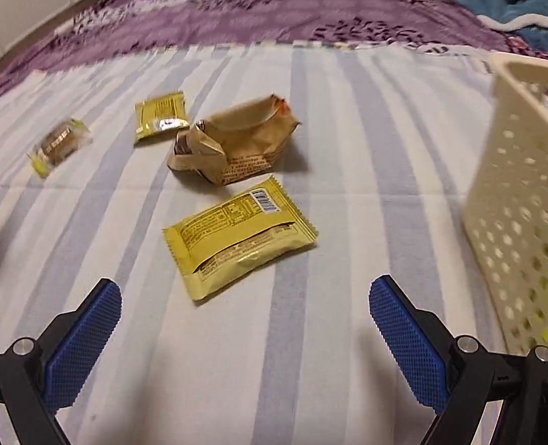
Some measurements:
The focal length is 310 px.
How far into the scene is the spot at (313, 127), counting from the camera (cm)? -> 24.9 centimeters
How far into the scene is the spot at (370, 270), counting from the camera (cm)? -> 16.5 centimeters
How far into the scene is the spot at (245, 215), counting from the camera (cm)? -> 18.0 centimeters
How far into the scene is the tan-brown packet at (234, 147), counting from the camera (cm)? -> 20.2 centimeters
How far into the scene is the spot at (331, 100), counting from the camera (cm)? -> 27.7 centimeters
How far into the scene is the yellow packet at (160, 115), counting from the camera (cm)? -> 25.9 centimeters
